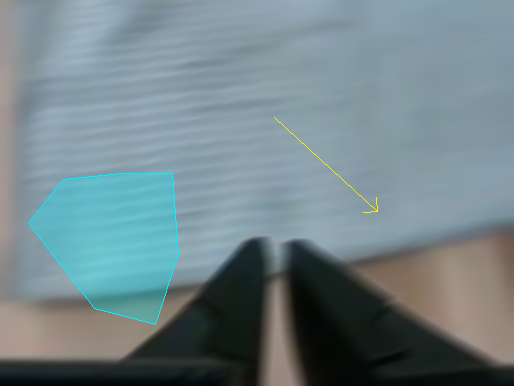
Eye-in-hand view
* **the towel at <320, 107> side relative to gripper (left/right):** right
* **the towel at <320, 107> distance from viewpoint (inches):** 9.5
